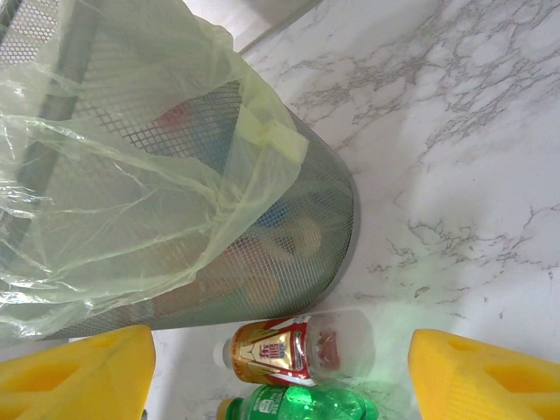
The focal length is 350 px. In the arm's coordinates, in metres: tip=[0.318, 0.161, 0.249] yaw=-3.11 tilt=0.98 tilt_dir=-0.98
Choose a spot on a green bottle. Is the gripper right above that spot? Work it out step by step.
Green bottle: at (271, 402)
Going straight down, the gripper lands at: (470, 341)
Offset right in the image ≈ -0.156 m
Offset up in the image ≈ -0.051 m
Image right, in the arm's axes = (cos(yaw), sin(yaw)) = (cos(-3.11), sin(-3.11)) = (-1.000, -0.032)
Image up, in the arm's axes = (-sin(yaw), cos(yaw)) = (0.032, -1.000)
Move = offset right · image right + offset up · image up = -0.156 · (-1.000, -0.032) + (-0.051) · (0.032, -1.000) = (0.154, 0.056) m
Target = tip + move = (0.318, 0.161) + (0.154, 0.056) = (0.472, 0.217) m
Distance to move = √(0.154² + 0.056²) = 0.164 m
Lined up (within 0.02 m)? 0.164 ≥ 0.02, so no
